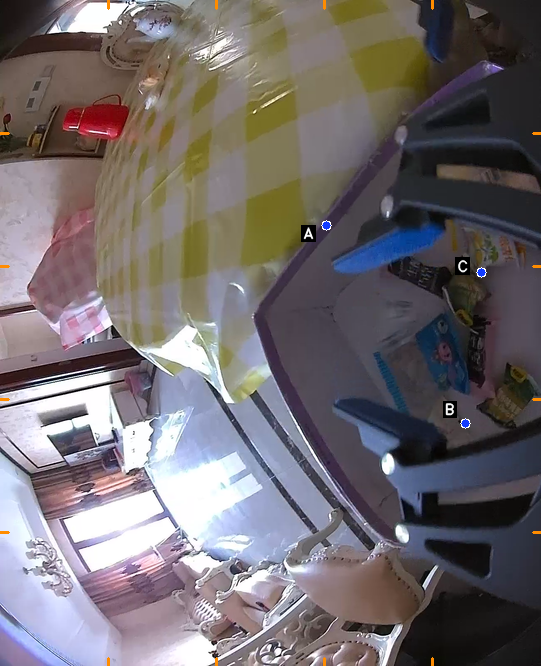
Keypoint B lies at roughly 19.3 cm from the camera.
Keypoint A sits 16.6 cm from the camera.
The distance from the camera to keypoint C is 16.3 cm.
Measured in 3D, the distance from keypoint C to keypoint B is 14.7 cm.
